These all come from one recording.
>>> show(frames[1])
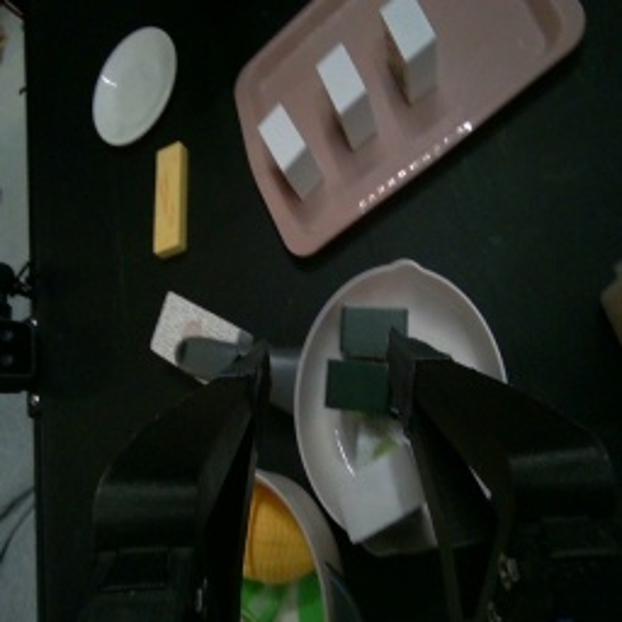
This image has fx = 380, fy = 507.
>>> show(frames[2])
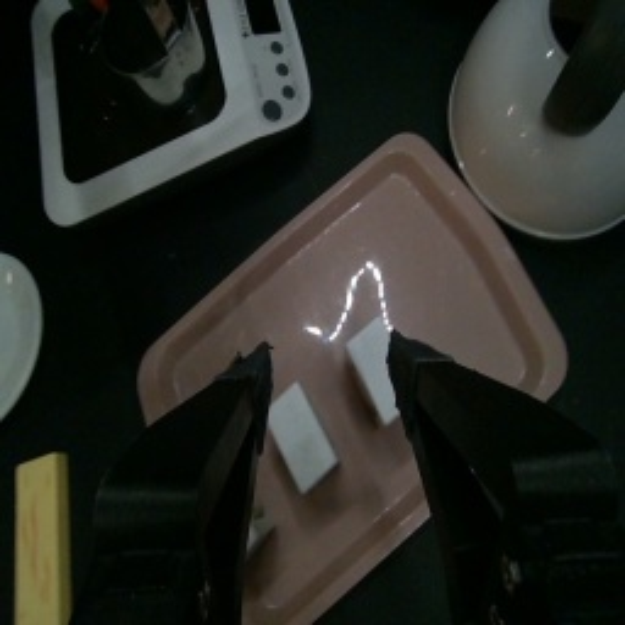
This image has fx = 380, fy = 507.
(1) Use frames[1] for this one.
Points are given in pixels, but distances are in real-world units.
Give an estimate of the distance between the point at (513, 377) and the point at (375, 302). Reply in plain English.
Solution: Just about 109 millimeters.
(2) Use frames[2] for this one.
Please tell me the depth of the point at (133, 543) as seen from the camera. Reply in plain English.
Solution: About 58 millimeters from the camera.
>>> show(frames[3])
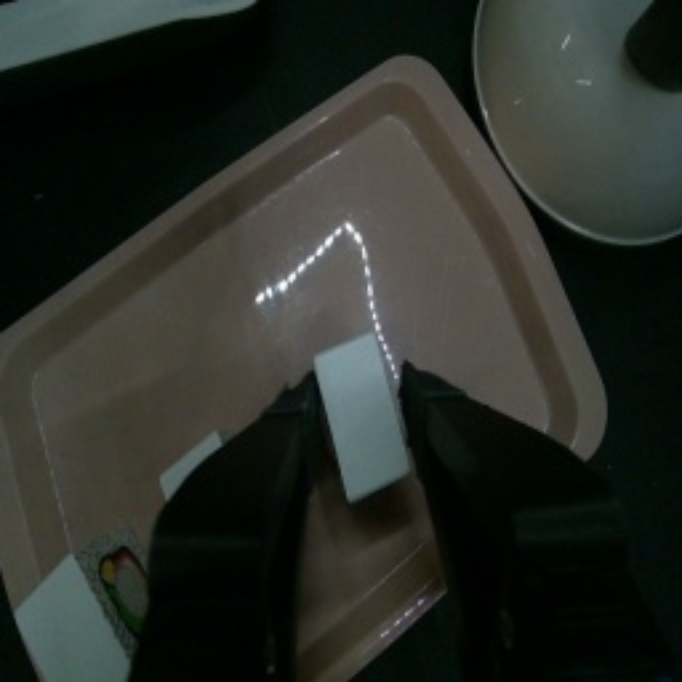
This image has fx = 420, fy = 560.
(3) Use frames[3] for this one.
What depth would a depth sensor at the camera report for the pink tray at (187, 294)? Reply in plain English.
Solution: About 180 millimeters.
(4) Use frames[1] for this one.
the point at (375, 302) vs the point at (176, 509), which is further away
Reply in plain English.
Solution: The point at (375, 302) is farther.
